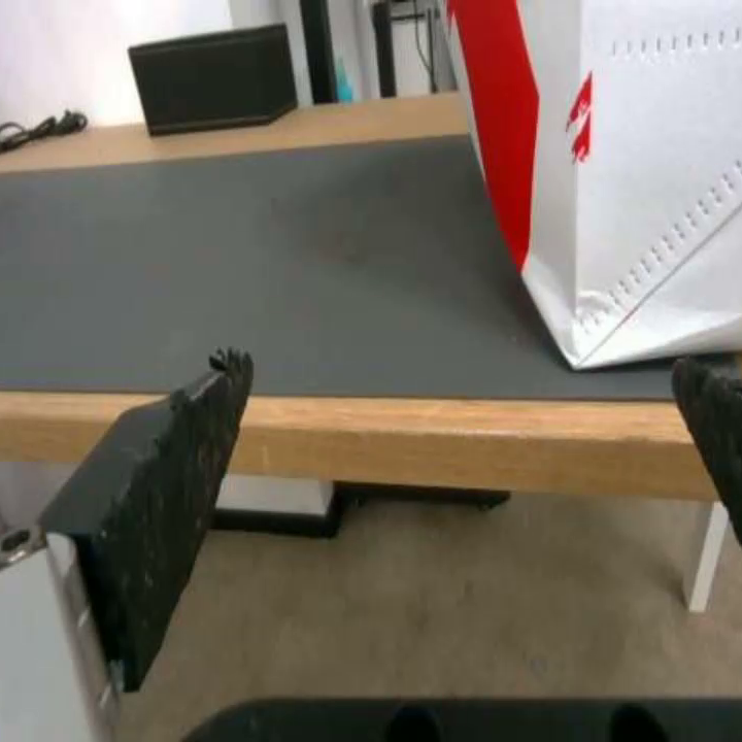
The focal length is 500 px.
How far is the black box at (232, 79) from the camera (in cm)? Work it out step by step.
Actual size ≈ 22.8 cm
Edge pixels: (138, 92), (292, 71)
Size in the image = √((292 - 138)² + (92 - 71)²) = 155 px
Depth = focal length × actual size / size in the image = 500 × 22.8 / 155 = 73.5 cm
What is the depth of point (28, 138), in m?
0.830
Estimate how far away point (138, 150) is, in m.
0.690
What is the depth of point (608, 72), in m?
0.186
